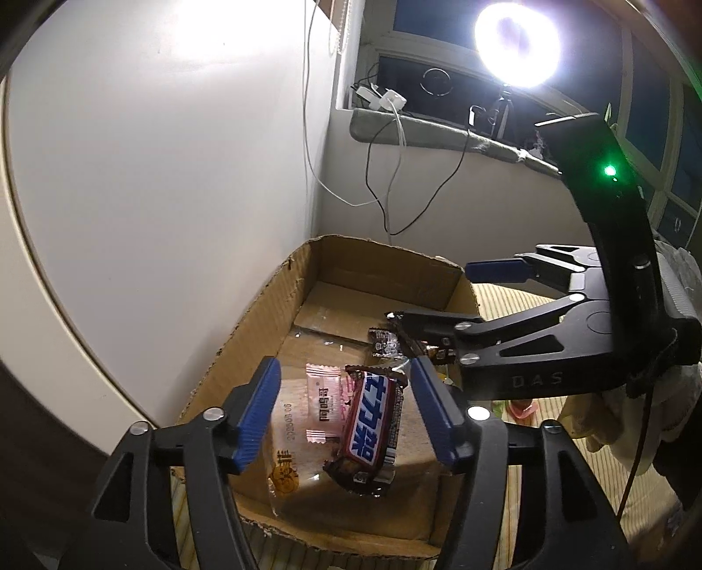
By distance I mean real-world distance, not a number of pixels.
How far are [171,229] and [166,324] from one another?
0.224 ft

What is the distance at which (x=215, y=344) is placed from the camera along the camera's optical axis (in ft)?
0.811

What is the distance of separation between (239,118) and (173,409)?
258 millimetres

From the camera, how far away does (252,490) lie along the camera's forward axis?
125 mm

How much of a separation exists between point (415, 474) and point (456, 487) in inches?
1.21

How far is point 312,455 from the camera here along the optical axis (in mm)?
125

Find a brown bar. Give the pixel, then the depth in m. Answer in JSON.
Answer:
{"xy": [373, 428], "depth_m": 0.128}

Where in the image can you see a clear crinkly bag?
(285, 461)

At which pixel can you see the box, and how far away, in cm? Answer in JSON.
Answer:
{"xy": [246, 338], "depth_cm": 17.8}

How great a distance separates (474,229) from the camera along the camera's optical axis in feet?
2.096

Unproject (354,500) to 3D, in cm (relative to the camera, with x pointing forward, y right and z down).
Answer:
(13.6, 0.5, 13.5)

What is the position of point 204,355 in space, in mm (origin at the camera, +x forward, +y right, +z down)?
(226, -135, 61)

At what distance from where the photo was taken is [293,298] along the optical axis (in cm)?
25.5

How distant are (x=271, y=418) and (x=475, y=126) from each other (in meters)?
0.768

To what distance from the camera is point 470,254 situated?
68.5cm

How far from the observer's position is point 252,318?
0.611 feet

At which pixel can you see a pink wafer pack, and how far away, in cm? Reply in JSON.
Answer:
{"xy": [324, 406], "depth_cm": 14.4}

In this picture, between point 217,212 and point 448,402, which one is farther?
point 217,212

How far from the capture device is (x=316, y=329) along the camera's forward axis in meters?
0.251

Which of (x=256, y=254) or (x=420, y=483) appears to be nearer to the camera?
(x=420, y=483)

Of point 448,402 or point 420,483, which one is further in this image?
point 420,483
